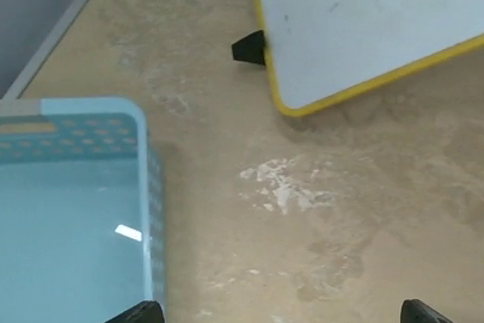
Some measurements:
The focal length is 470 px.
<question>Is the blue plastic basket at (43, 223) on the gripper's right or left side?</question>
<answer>Pretty sure it's left.</answer>
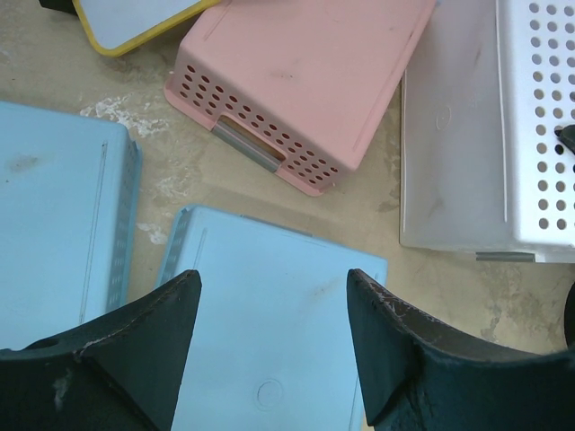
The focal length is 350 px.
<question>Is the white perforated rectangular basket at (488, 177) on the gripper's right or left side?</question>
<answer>Pretty sure it's right.</answer>
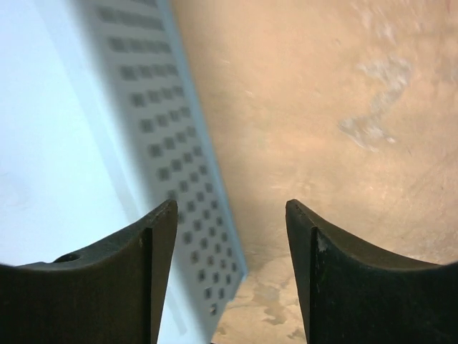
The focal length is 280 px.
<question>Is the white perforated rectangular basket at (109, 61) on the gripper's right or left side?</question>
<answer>Pretty sure it's left.</answer>
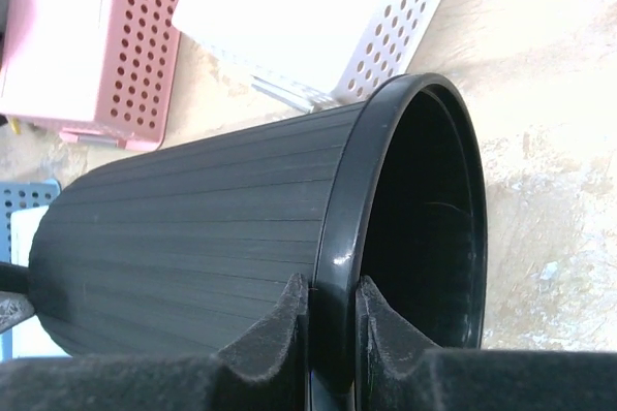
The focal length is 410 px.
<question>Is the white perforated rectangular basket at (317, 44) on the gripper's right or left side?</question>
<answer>Pretty sure it's left.</answer>
